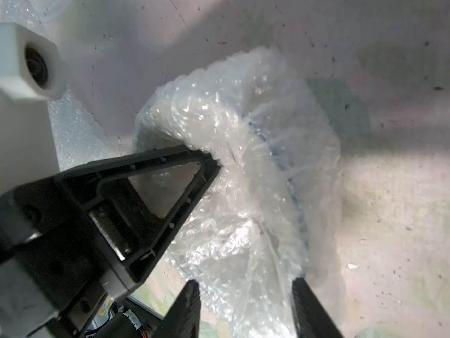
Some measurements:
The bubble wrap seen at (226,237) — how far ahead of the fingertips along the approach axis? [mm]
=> 41
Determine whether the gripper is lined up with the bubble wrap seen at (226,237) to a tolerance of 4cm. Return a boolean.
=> true
